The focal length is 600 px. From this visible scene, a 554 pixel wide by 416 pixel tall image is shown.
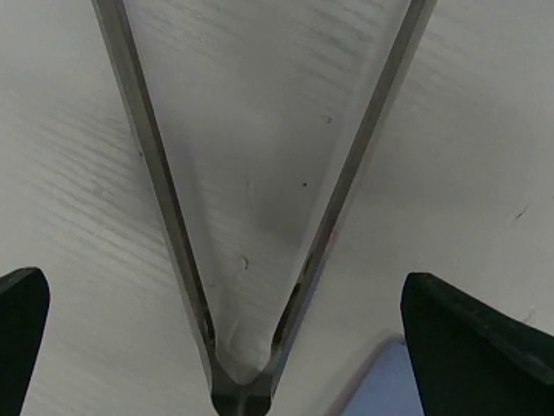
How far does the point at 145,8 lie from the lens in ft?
0.58

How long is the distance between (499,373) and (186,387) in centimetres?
14.4

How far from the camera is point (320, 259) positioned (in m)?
0.20

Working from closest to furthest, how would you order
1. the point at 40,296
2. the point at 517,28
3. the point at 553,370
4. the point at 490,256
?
the point at 553,370, the point at 40,296, the point at 517,28, the point at 490,256

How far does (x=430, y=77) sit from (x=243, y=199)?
0.07m

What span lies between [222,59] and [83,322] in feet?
0.34

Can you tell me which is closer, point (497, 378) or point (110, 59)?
point (497, 378)

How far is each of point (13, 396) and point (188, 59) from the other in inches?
4.16

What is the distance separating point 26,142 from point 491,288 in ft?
0.53

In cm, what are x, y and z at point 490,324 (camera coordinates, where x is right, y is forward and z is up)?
(3.8, 10.8, -2.1)

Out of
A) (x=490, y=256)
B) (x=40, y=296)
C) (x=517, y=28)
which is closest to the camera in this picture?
(x=40, y=296)

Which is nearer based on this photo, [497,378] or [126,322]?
[497,378]

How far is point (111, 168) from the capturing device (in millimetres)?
191

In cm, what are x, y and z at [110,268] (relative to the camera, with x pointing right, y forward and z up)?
(-5.7, 20.2, -2.1)

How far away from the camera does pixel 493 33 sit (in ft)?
0.59

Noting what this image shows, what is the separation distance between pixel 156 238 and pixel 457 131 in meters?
0.10

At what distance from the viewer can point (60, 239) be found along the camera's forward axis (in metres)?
0.20

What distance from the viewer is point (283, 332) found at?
210mm

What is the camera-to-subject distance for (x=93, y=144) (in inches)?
7.44

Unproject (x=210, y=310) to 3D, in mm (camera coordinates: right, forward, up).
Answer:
(-23, 207, -35)

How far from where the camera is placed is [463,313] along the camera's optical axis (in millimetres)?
114

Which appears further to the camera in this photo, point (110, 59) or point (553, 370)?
point (110, 59)

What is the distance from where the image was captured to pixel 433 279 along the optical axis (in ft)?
0.46
